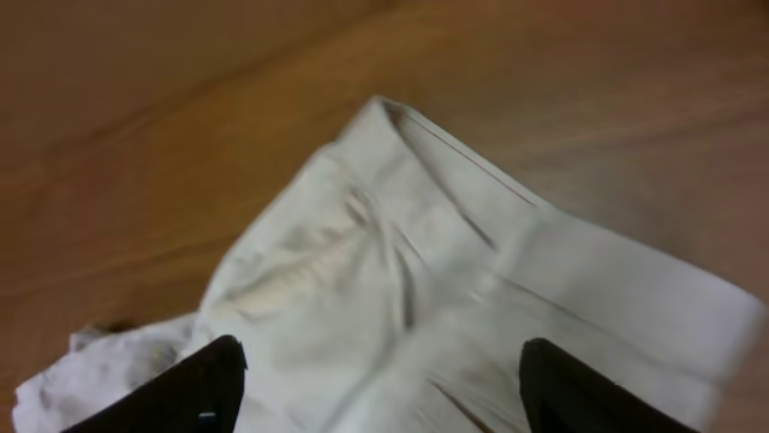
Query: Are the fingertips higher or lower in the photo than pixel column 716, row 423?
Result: Higher.
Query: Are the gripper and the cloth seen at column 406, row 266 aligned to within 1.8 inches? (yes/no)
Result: No.
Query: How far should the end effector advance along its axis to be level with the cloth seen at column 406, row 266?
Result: 16.1 centimeters.
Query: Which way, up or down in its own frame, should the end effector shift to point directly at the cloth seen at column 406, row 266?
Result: Down.
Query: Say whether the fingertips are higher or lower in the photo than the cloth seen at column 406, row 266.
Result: Lower.
